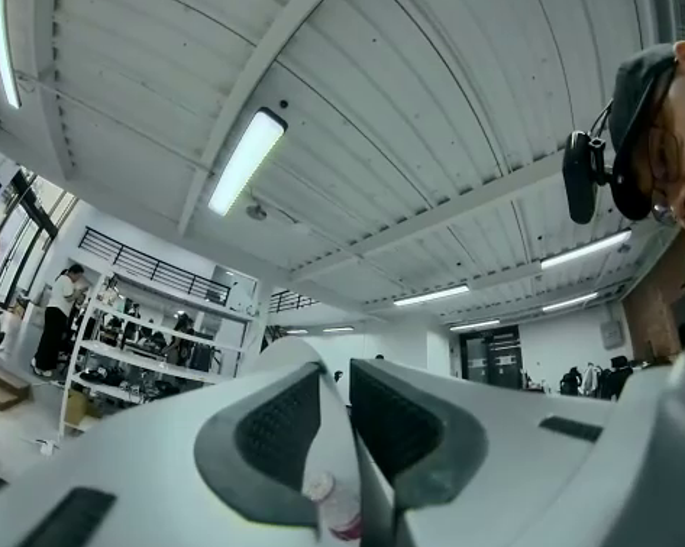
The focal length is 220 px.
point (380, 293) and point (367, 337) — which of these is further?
point (367, 337)

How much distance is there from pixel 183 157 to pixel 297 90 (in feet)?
4.465

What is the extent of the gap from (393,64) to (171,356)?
16.217 ft

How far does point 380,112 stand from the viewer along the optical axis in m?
1.316

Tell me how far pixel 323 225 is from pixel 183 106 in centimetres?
190.6

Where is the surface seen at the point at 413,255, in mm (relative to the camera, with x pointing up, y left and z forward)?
(258, -1046, 3151)

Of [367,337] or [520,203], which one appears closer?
[520,203]

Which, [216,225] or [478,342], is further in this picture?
[478,342]

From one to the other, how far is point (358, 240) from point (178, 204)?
2.473m

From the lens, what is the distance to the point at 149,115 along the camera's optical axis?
121.7 cm

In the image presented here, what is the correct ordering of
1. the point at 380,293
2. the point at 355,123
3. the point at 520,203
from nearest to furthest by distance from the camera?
the point at 355,123 → the point at 520,203 → the point at 380,293

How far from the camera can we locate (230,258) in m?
3.337

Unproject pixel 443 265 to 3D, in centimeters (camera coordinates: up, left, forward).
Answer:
(11.1, -163.1, 337.4)

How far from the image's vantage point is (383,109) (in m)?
1.292

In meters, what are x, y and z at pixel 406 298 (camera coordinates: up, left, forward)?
(-0.436, -1.074, 3.651)

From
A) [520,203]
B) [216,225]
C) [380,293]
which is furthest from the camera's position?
[380,293]

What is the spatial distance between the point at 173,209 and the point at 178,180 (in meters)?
0.726

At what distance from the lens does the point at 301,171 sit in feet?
6.154

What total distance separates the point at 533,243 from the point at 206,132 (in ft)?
13.628

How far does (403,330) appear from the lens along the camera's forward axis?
5597 millimetres

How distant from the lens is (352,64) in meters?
1.016

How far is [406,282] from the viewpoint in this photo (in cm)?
411.6

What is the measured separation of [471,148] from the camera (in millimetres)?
1484
